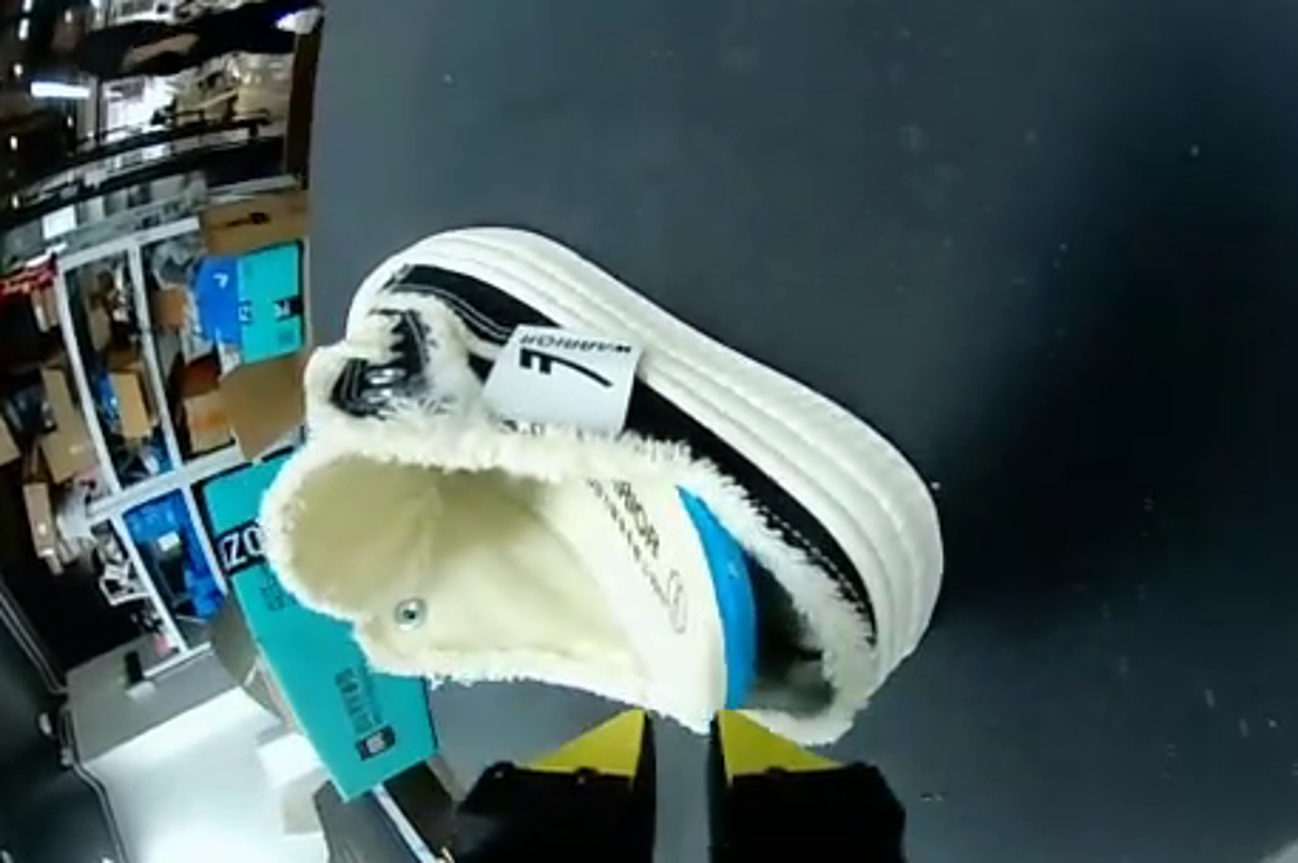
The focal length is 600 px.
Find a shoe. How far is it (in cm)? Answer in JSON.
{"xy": [731, 549], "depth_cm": 11.8}
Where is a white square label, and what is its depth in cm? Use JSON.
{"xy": [560, 378], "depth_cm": 13.8}
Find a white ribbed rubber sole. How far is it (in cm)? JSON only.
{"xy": [825, 458], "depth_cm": 12.6}
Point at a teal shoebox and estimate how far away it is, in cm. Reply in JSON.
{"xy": [364, 719], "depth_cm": 52.5}
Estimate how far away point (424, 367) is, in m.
0.148
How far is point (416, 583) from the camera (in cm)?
16.8
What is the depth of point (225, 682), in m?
2.624
